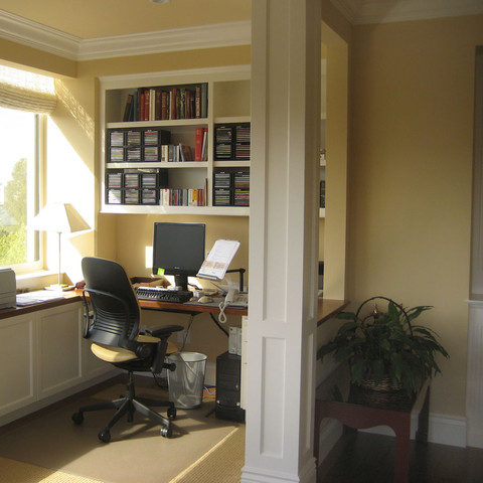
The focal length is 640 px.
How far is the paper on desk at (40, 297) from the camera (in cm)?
436.3
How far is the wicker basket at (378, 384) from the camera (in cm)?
332.2
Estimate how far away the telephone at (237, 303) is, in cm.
408.6
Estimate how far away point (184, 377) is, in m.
4.38
